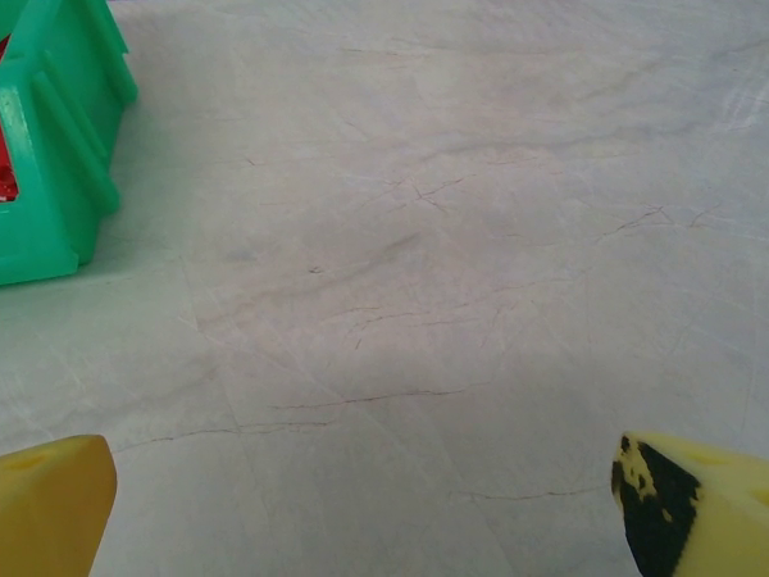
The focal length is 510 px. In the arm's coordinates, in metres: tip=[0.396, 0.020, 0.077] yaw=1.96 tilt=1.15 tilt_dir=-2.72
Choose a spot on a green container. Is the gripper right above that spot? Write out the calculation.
Green container: pixel (46, 167)
Going straight down, the gripper lands at: (378, 539)
Offset right in the picture ~ -0.111 m
Offset up in the picture ~ 0.107 m
Picture right, in the arm's axes = (cos(yaw), sin(yaw)) = (cos(1.96), sin(1.96)) = (-0.379, 0.925)
Picture up, in the arm's axes = (-sin(yaw), cos(yaw)) = (-0.925, -0.379)
Move = offset right * picture right + offset up * picture up = -0.111 * (-0.379, 0.925) + 0.107 * (-0.925, -0.379) = (-0.057, -0.143) m
Target = tip + move = (0.396, 0.020) + (-0.057, -0.143) = (0.339, -0.123) m
Distance to move = sqrt((-0.057)**2 + (-0.143)**2) = 0.154 m
Lined up (within 0.02 m)? 0.154 >= 0.02, so no
